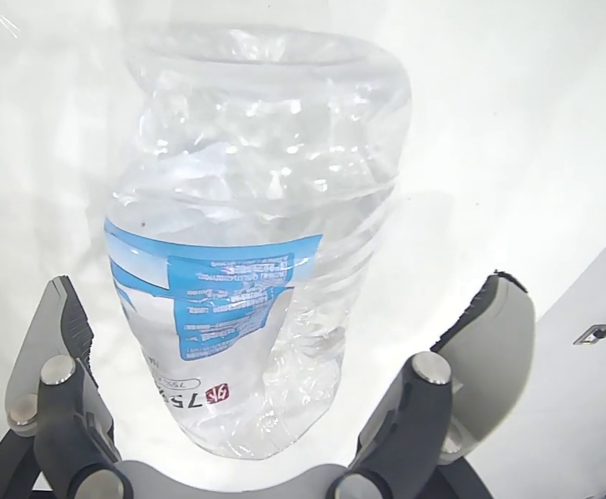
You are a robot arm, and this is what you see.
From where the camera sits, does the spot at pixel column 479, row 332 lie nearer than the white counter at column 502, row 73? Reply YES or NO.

YES

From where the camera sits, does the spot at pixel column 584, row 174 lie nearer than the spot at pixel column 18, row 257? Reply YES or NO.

NO

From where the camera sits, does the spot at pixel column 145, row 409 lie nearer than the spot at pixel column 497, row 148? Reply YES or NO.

NO

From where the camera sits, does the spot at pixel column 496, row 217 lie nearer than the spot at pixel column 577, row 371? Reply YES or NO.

YES

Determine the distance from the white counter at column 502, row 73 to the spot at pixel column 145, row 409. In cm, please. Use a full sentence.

The 3D distance between the white counter at column 502, row 73 and the spot at pixel column 145, row 409 comes to 25 cm.

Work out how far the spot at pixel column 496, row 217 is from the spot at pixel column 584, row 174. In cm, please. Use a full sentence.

The distance of the spot at pixel column 496, row 217 from the spot at pixel column 584, row 174 is about 4 cm.

